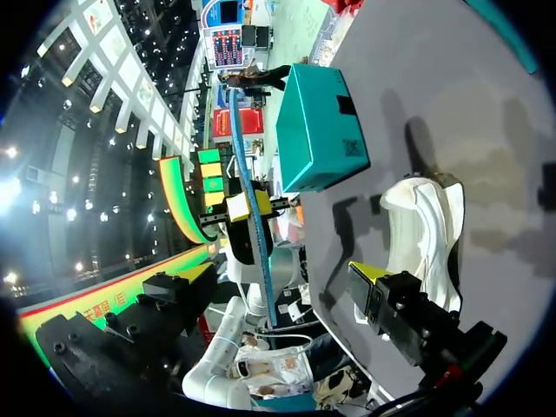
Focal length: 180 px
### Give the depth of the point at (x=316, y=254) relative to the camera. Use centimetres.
about 79.3 cm

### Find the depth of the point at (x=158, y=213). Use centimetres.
about 665.8 cm

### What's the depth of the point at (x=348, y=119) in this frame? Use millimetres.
about 384 mm

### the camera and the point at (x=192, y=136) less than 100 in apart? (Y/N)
N

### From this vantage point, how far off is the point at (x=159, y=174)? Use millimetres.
about 6763 mm

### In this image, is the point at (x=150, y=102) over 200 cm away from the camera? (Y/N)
Y

